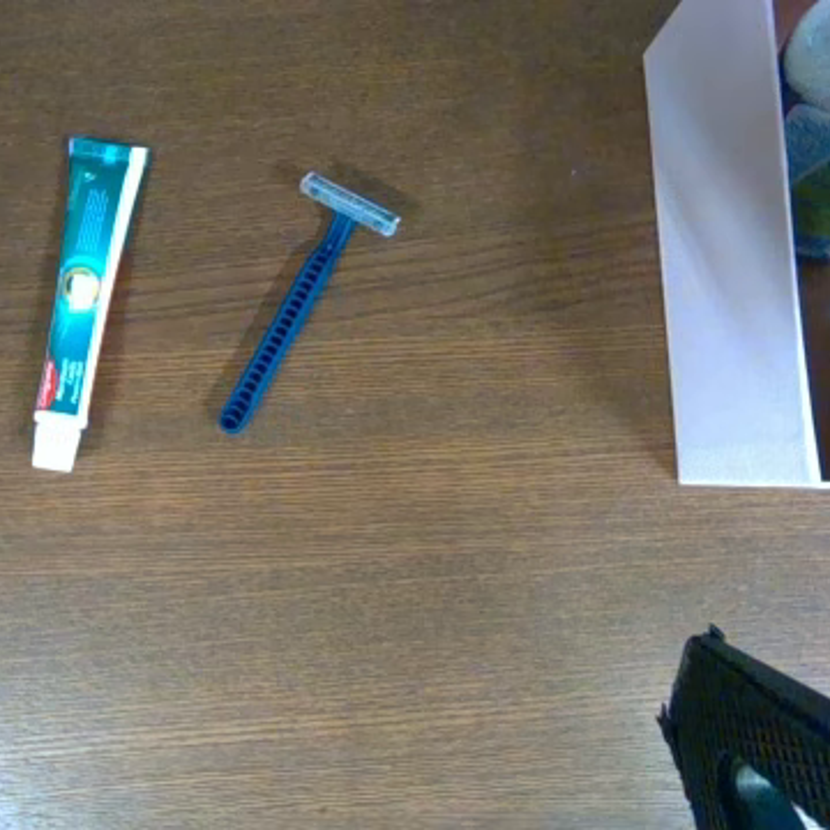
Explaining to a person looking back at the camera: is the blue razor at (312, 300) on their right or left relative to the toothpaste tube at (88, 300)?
left
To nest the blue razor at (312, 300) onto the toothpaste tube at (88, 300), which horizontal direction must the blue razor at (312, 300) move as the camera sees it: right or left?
left
